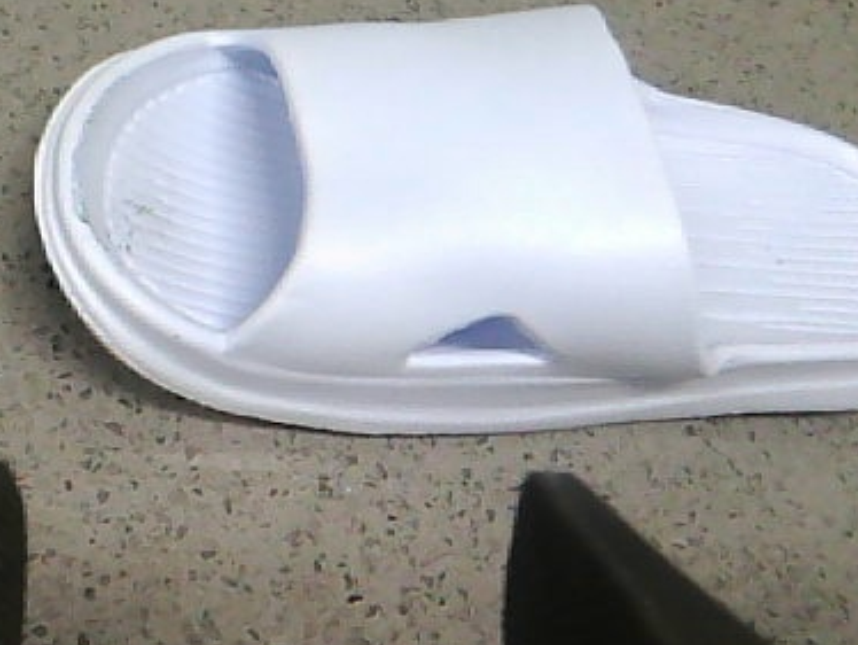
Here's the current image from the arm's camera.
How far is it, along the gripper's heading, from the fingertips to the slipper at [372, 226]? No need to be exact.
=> ~0.10 metres
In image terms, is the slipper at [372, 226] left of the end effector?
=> no
